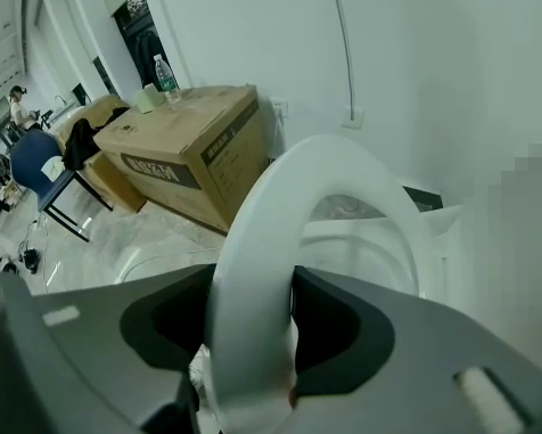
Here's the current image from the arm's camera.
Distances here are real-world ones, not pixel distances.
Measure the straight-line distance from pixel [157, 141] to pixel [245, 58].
Around 0.527 meters
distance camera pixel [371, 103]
Around 0.528 meters
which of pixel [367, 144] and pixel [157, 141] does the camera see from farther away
Pixel [367, 144]
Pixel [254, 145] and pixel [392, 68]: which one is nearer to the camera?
Pixel [392, 68]
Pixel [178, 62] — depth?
Around 0.604 meters
